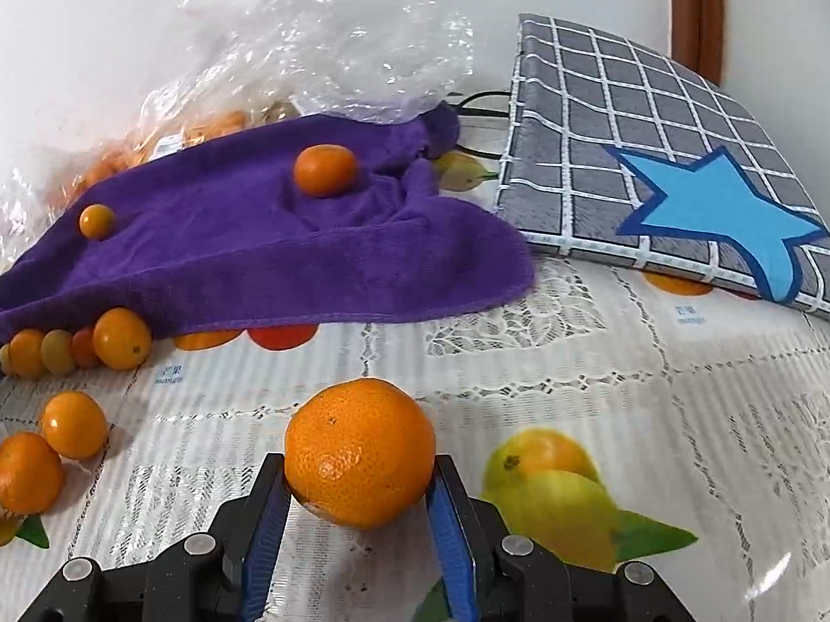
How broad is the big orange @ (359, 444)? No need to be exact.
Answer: 39 mm
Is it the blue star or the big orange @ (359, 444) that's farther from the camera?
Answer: the blue star
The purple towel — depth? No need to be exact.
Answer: 165 mm
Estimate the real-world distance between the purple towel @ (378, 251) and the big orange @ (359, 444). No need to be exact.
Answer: 93 mm
